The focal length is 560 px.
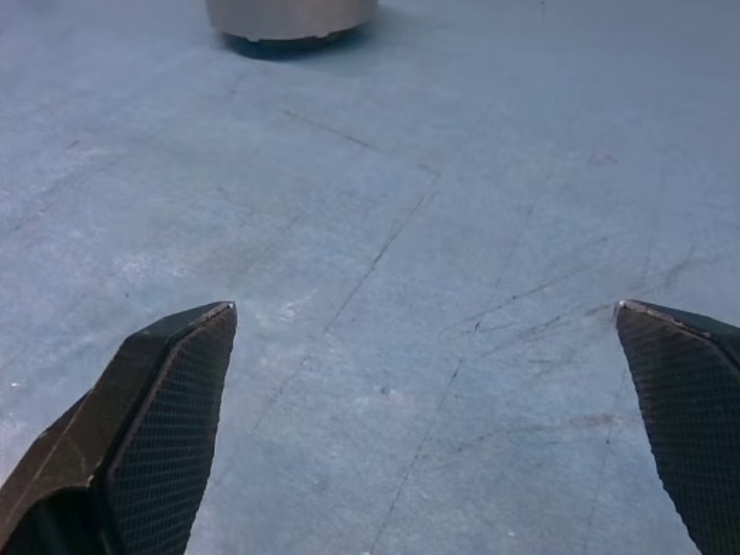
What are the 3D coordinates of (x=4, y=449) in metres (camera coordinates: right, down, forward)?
(-0.089, 0.042, 0.135)

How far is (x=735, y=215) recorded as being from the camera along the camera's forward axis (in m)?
0.192

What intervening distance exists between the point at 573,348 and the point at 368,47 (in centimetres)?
21.1

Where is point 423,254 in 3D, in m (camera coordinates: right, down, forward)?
(0.018, -0.007, 0.182)

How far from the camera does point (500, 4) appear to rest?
1.113 feet

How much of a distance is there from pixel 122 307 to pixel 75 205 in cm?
6.1

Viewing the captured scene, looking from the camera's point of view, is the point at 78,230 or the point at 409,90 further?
the point at 409,90

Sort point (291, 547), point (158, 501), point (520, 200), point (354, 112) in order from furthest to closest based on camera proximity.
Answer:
point (354, 112)
point (520, 200)
point (291, 547)
point (158, 501)

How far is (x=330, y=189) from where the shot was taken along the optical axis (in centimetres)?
20.8

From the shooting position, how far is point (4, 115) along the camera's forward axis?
9.88 inches

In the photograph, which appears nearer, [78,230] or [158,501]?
[158,501]

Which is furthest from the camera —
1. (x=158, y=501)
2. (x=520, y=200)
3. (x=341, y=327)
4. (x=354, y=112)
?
(x=354, y=112)

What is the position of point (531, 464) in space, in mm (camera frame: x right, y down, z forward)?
(37, 43, 130)

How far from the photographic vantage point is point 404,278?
0.573 feet

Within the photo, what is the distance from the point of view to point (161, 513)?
0.233 feet

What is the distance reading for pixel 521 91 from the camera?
0.853 ft

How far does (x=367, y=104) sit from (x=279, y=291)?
0.120 meters

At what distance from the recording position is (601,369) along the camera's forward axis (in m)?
0.148

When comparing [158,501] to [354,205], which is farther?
[354,205]

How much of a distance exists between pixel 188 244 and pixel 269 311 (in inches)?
1.70

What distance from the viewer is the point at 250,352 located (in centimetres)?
15.5

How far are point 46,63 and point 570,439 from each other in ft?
1.022

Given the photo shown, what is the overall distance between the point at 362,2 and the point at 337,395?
0.226 m
